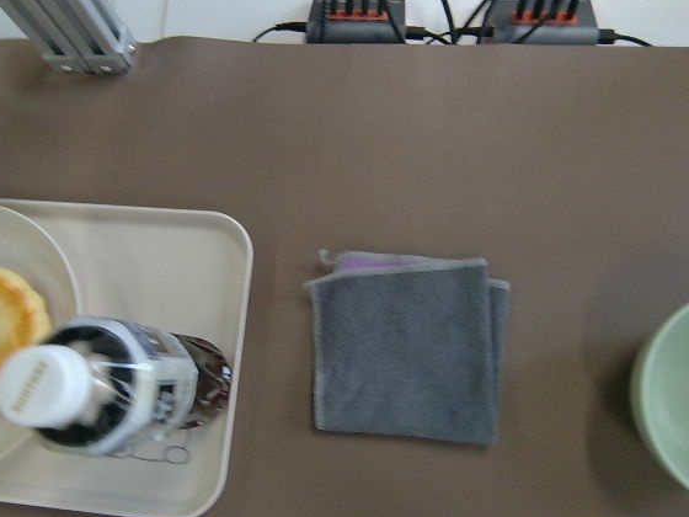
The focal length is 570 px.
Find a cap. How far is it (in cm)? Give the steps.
Position in the image: (44, 380)
Opposite edges: (43, 345), (43, 427)
Size in the image = 427 − 345 = 82 px
Physical size ≈ 3.1 cm
Depth = focal length × physical size / size in the image = 570 × 3.1 / 82 = 21.5 cm
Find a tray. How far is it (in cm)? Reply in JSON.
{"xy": [167, 270], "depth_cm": 42.9}
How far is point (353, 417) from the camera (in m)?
0.39
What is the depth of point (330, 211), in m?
0.43
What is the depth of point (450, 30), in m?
0.54
